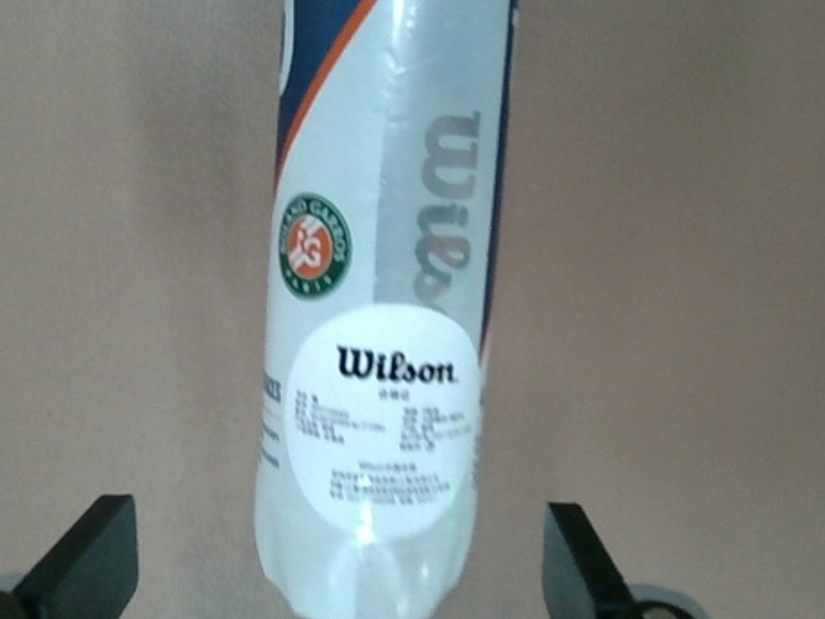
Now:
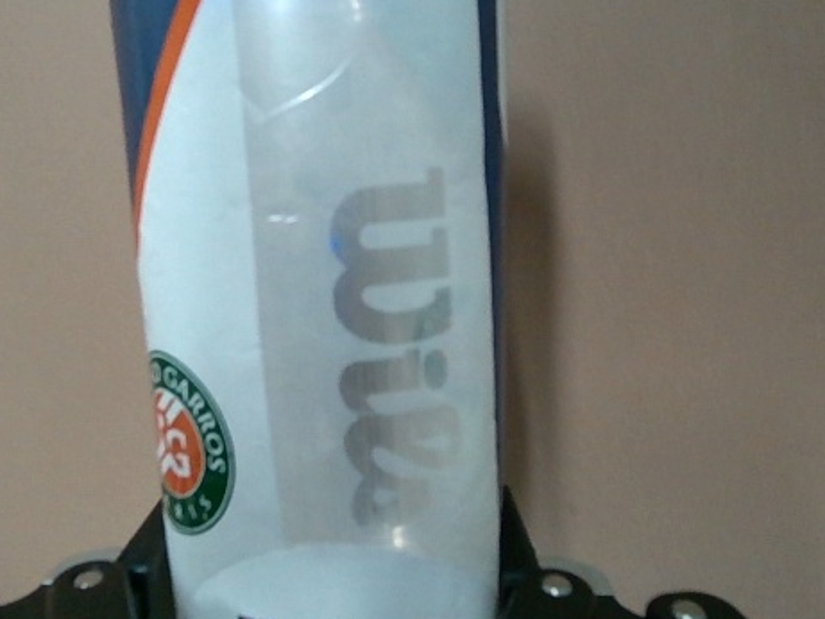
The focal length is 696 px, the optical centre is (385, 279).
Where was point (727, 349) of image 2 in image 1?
[575, 158]
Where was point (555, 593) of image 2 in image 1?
on the gripper
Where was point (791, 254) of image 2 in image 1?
[629, 87]
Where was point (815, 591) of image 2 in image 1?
[617, 349]
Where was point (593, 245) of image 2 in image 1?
hidden
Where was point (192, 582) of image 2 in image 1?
moved
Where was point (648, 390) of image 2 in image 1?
[513, 186]
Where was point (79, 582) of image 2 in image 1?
on the gripper
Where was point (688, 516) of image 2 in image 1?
[533, 289]
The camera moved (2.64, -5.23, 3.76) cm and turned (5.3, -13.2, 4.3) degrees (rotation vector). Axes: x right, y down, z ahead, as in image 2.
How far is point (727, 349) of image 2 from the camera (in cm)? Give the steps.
Same point in image 1: (575, 158)
Lens distortion: small
Corrected for the turn = (575, 158) rotated by (-5.3, 13.2, -4.3) degrees = (750, 194)
Disparity in y = 194 − 349 = -155 px
Pixels from centre = 194 − 279 = -85 px
Depth = (focal length × move down − pixels from centre × move ahead) / disparity = (696 × (-5.23) − (-85) × 3.76) / (-155) = (-3640.08 − (-319.6)) / (-155) = -3320.48 / (-155) = 21.4 cm
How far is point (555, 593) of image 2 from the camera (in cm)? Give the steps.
Same point in image 1: it moves with the camera, so can't triangulate
Depth ≈ 11.2 cm
